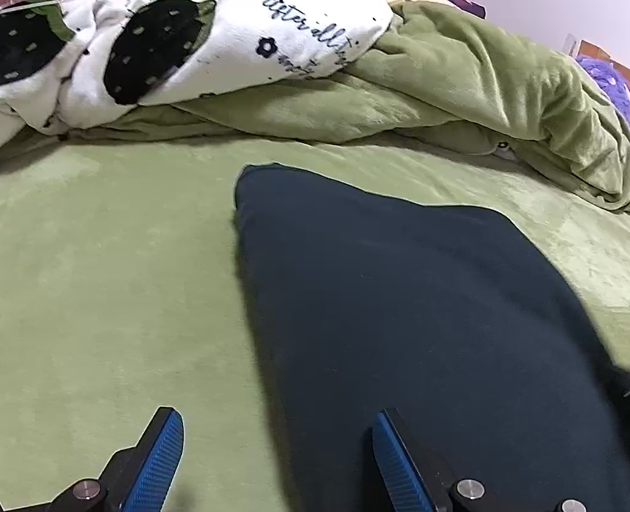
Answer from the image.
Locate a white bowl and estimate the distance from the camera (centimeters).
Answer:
There isn't a white bowl in this view.
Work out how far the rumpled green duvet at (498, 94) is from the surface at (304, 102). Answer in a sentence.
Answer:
Going straight from the rumpled green duvet at (498, 94) to the surface at (304, 102) covers 29.1 centimeters.
